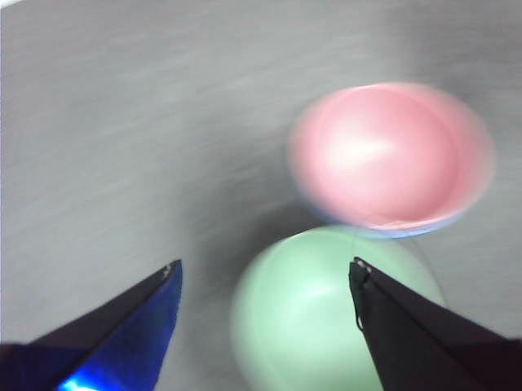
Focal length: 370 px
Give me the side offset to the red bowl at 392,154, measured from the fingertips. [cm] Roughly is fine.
13 cm to the right
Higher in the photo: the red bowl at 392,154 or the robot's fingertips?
the red bowl at 392,154
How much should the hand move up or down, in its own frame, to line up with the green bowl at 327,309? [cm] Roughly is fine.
15 cm down
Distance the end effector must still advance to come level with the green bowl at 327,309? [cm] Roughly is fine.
17 cm
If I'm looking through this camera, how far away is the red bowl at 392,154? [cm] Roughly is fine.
39 cm
